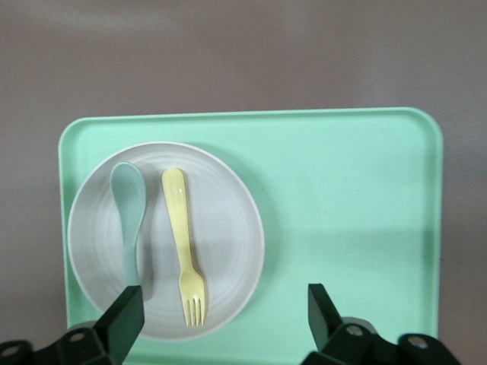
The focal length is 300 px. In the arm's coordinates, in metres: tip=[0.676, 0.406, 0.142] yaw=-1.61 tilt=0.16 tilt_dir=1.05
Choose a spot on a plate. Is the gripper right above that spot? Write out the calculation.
Plate: at (225, 224)
Where the gripper would land: (251, 238)
Error right in the image ≈ -0.027 m
Error up in the image ≈ 0.013 m
Image right, in the arm's axes = (cos(yaw), sin(yaw)) = (cos(-1.61), sin(-1.61)) = (-0.039, -0.999)
Image up, in the arm's axes = (-sin(yaw), cos(yaw)) = (0.999, -0.039)
Move = error right × image right + error up × image up = -0.027 × (-0.039, -0.999) + 0.013 × (0.999, -0.039) = (0.014, 0.026) m
Goal = tip + move = (0.676, 0.406) + (0.014, 0.026) = (0.690, 0.432) m
Distance to move = √(0.014² + 0.026²) = 0.030 m
Lined up (within 0.02 m)? 0.030 ≥ 0.02, so no
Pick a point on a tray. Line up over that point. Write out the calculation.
Tray: at (344, 182)
Where the gripper would land: (251, 238)
Error right in the image ≈ 0.091 m
Error up in the image ≈ 0.053 m
Image right, in the arm's axes = (cos(yaw), sin(yaw)) = (cos(-1.61), sin(-1.61)) = (-0.039, -0.999)
Image up, in the arm's axes = (-sin(yaw), cos(yaw)) = (0.999, -0.039)
Move = error right × image right + error up × image up = 0.091 × (-0.039, -0.999) + 0.053 × (0.999, -0.039) = (0.049, -0.093) m
Goal = tip + move = (0.676, 0.406) + (0.049, -0.093) = (0.725, 0.313) m
Distance to move = √(0.049² + (-0.093)²) = 0.105 m
Lined up before moving (within 0.02 m)? 0.105 ≥ 0.02, so no
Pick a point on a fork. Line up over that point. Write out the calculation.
Fork: at (192, 284)
Where the gripper would land: (251, 238)
Error right in the image ≈ -0.061 m
Error up in the image ≈ -0.048 m
Image right, in the arm's axes = (cos(yaw), sin(yaw)) = (cos(-1.61), sin(-1.61)) = (-0.039, -0.999)
Image up, in the arm's axes = (-sin(yaw), cos(yaw)) = (0.999, -0.039)
Move = error right × image right + error up × image up = -0.061 × (-0.039, -0.999) + (-0.048) × (0.999, -0.039) = (-0.046, 0.063) m
Goal = tip + move = (0.676, 0.406) + (-0.046, 0.063) = (0.630, 0.469) m
Distance to move = √((-0.046)² + 0.063²) = 0.078 m
Lined up before moving (within 0.02 m)? 0.078 ≥ 0.02, so no
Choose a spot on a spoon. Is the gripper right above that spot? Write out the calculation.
Spoon: at (127, 184)
Where the gripper would land: (251, 238)
Error right in the image ≈ -0.120 m
Error up in the image ≈ 0.055 m
Image right, in the arm's axes = (cos(yaw), sin(yaw)) = (cos(-1.61), sin(-1.61)) = (-0.039, -0.999)
Image up, in the arm's axes = (-sin(yaw), cos(yaw)) = (0.999, -0.039)
Move = error right × image right + error up × image up = -0.120 × (-0.039, -0.999) + 0.055 × (0.999, -0.039) = (0.060, 0.118) m
Goal = tip + move = (0.676, 0.406) + (0.060, 0.118) = (0.736, 0.524) m
Distance to move = √(0.060² + 0.118²) = 0.132 m
Lined up (within 0.02 m)? 0.132 ≥ 0.02, so no
